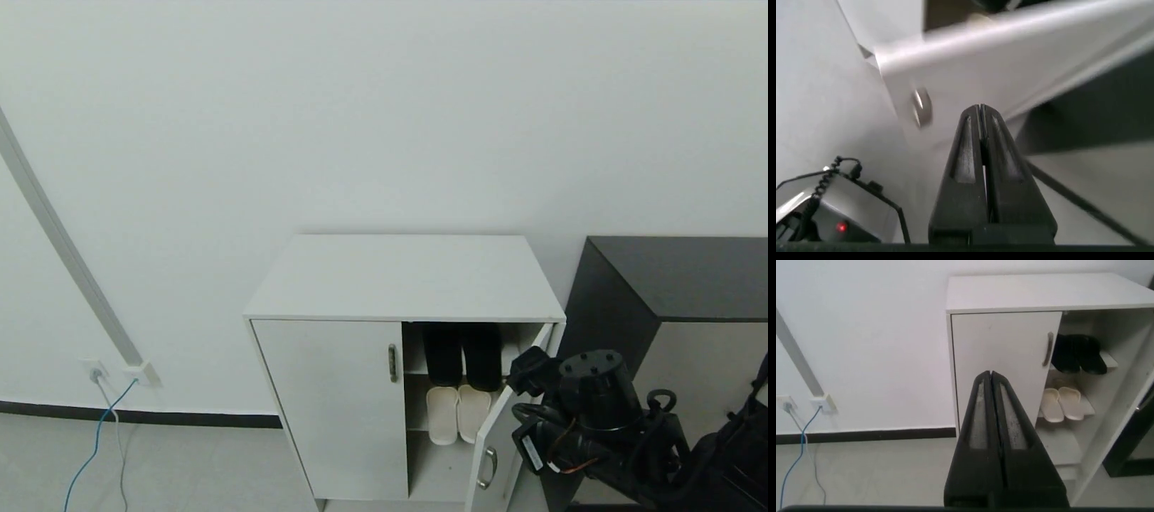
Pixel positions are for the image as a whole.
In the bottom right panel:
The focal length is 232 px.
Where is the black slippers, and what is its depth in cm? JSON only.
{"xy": [1078, 352], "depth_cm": 70.3}
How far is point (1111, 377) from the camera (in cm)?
72.6
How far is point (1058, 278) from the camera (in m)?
0.626
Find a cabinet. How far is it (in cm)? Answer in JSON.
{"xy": [1050, 291], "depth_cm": 53.4}
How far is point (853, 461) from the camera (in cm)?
105.9
